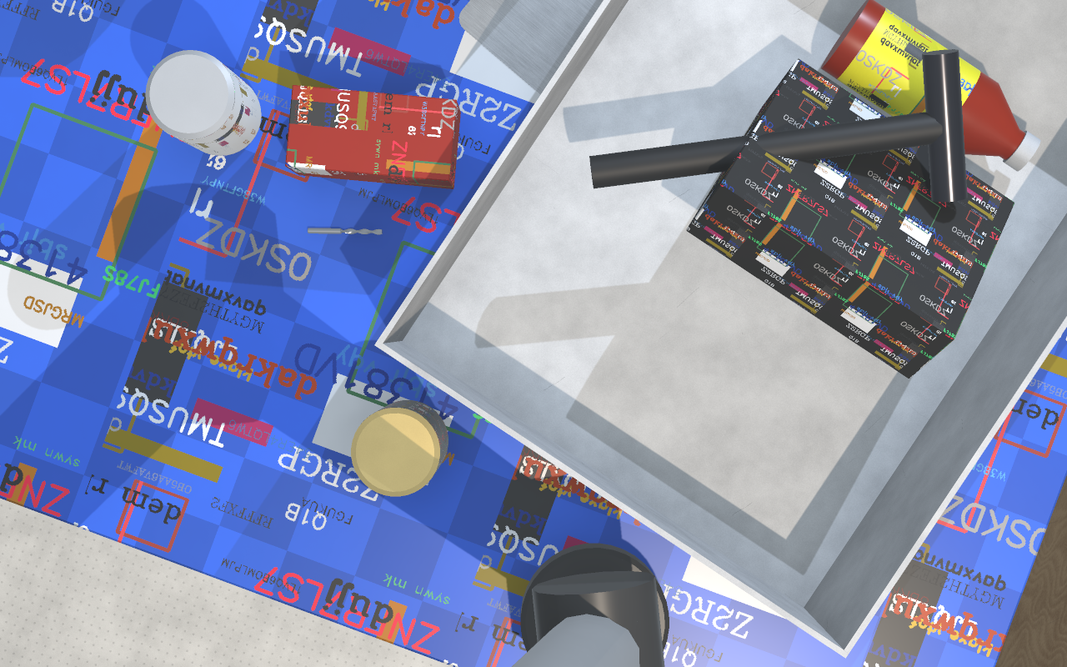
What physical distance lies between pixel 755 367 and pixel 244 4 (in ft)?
1.67

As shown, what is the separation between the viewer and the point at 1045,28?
1.28m

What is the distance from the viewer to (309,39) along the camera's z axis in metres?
1.28

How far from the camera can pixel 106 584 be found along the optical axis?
6.617ft

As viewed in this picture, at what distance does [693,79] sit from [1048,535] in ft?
2.65

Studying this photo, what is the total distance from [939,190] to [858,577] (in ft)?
0.98

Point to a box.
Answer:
[853,228]

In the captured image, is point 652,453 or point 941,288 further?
point 652,453

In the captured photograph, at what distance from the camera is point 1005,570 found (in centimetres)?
128.7

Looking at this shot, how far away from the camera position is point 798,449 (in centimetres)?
128.4

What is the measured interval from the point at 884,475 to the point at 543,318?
0.999 ft

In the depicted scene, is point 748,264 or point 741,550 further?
point 741,550

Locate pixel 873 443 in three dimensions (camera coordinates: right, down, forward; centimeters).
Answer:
(27.6, 8.9, 128.4)

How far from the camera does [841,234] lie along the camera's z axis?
1156 millimetres

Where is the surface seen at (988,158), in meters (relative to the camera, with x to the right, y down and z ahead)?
(0.369, -0.142, 1.282)

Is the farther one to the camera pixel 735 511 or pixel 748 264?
pixel 735 511

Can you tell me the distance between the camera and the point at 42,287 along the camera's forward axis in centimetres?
128.6

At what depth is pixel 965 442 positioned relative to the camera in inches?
45.42

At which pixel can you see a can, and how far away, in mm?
[399,448], 1165 mm
